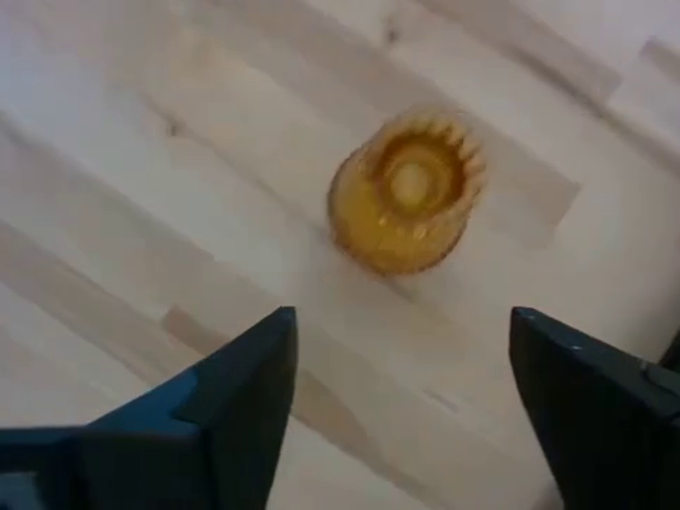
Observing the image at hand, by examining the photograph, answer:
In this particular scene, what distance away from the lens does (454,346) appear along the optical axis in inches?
8.88

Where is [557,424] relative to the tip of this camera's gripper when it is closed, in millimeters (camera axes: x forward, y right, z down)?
(-25, 23, 13)

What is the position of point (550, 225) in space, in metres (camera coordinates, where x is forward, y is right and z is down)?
(0.224, 0.106, -0.015)

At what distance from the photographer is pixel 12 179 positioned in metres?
0.240

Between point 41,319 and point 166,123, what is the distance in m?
0.115

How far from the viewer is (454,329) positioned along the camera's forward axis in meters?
0.226

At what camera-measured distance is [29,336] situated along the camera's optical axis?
23.8 centimetres

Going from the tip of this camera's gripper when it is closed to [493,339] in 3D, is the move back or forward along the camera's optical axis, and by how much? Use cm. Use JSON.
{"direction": "forward", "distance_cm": 11.6}

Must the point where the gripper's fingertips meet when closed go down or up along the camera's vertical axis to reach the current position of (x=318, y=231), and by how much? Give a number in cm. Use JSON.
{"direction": "up", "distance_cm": 3.0}

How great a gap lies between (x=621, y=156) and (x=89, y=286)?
0.275 m

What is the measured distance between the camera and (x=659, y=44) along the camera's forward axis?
22.2cm

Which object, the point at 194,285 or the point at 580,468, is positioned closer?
the point at 580,468

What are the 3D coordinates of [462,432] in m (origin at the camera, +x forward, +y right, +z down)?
(0.225, 0.061, 0.088)

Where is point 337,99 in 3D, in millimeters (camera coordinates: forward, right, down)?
(231, -1, -78)

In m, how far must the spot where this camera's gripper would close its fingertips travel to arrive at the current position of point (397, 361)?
0.124

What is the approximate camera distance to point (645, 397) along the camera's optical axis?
0.205 ft

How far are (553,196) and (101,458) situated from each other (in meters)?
0.229

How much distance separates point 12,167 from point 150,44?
0.093 metres

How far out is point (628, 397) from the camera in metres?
0.064

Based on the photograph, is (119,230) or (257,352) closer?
(257,352)

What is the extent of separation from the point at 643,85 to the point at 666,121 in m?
0.021

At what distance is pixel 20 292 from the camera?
23.9 centimetres

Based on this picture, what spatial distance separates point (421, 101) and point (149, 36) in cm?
14.1

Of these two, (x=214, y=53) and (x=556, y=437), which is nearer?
(x=556, y=437)

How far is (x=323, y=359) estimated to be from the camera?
0.752 feet
